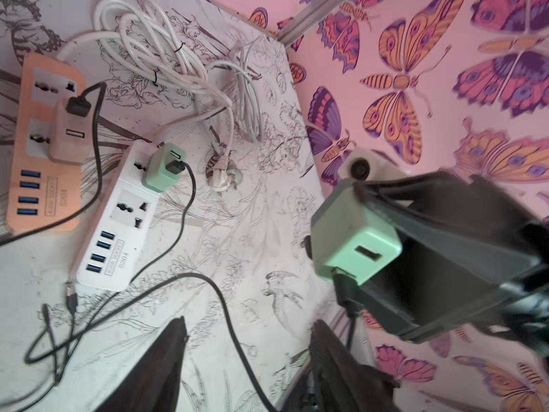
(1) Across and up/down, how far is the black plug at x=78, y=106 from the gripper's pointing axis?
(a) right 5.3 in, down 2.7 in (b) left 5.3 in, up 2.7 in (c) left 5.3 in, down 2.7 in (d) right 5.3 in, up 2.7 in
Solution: b
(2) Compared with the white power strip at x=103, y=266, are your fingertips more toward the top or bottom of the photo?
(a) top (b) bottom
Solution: b
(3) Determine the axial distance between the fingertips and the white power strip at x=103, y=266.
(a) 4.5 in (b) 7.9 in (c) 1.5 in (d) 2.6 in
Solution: a
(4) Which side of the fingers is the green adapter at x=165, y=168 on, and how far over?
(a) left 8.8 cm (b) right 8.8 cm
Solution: a
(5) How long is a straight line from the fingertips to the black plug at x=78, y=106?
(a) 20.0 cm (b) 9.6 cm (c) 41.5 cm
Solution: a
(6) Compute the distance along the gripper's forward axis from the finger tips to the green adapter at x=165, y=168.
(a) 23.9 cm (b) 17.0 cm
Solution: b
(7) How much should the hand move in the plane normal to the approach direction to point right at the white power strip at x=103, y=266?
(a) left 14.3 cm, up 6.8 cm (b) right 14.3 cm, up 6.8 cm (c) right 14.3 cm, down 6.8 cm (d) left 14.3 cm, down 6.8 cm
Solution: d
